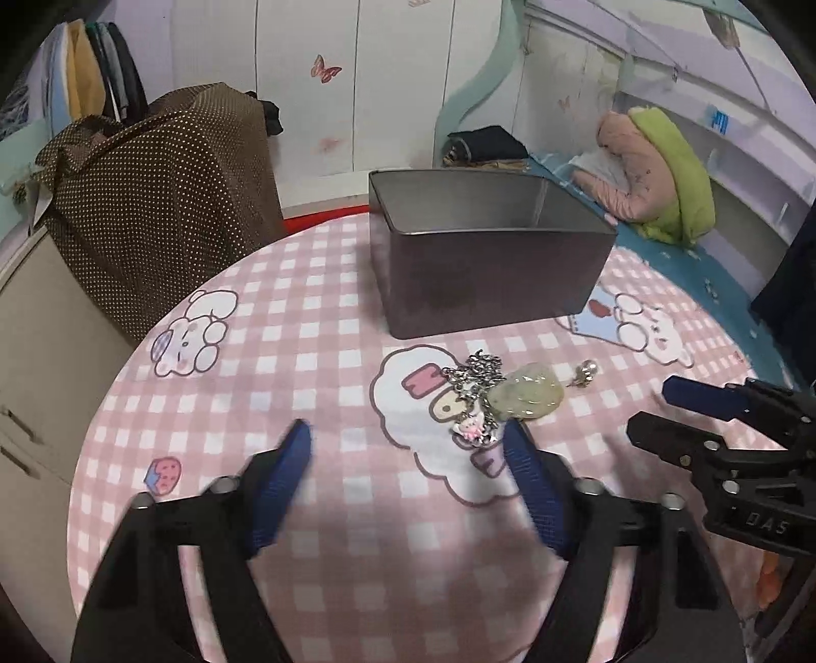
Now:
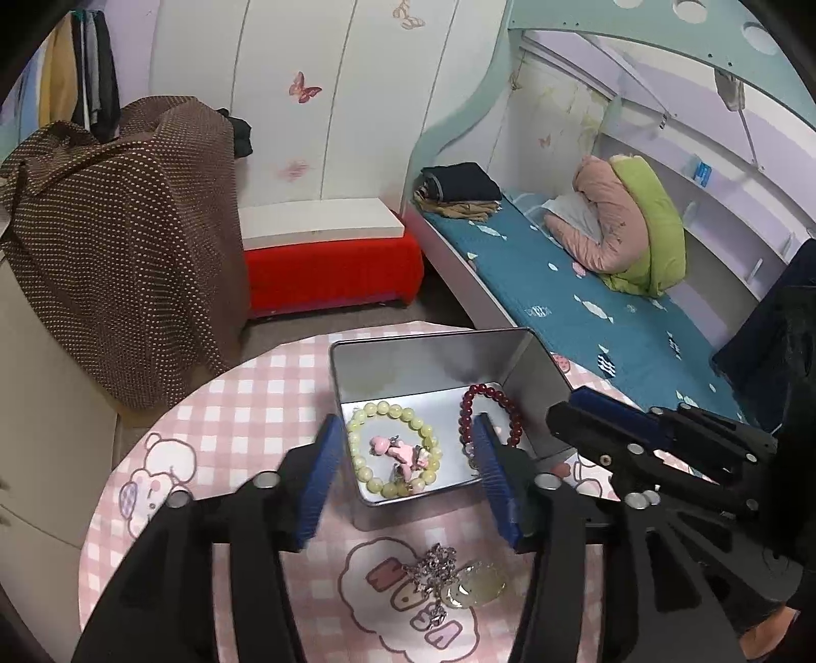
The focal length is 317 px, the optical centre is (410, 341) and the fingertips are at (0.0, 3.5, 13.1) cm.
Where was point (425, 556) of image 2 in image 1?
[468, 363]
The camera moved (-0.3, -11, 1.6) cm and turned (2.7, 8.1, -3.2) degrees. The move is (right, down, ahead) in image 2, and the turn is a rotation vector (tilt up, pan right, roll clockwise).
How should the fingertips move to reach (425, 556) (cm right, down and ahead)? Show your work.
Match in image 1: (468, 363)
Lens distortion: too large to triangulate
Estimated depth ≈ 16.1 cm
Right of the camera ≈ 1.0 cm
Down from the camera ≈ 13.2 cm
Offset = (right, down, depth) - fingertips = (1.0, 13.2, 16.1) - (0.0, 3.5, 13.1) = (1.0, 9.7, 3.0) cm
Between the fingers? no
